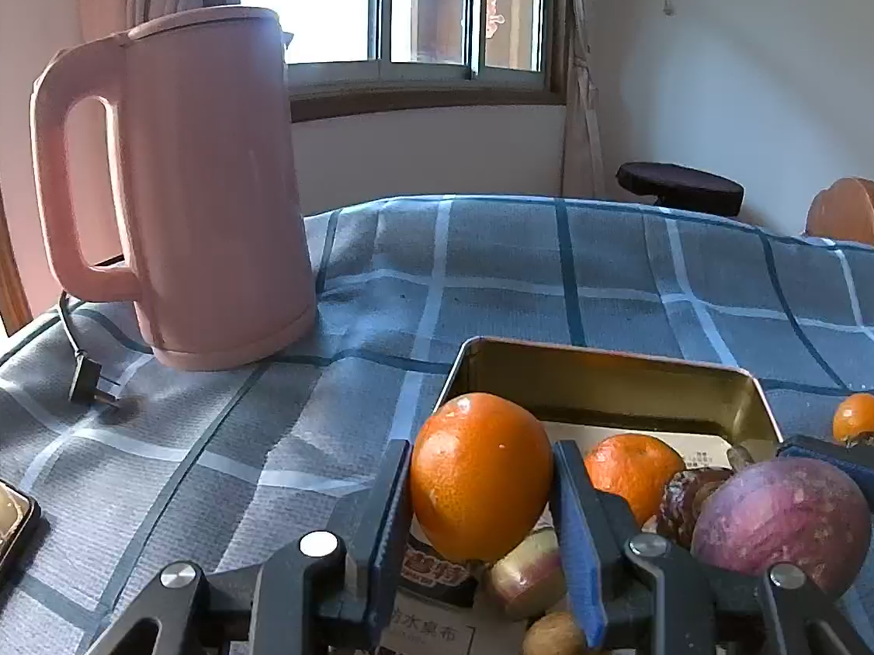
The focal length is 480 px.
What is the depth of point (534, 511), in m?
0.100
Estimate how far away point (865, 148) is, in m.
1.678
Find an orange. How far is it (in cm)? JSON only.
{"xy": [479, 476], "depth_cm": 9.7}
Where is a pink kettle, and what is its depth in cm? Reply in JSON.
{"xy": [216, 273], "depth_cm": 26.3}
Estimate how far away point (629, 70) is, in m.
2.245
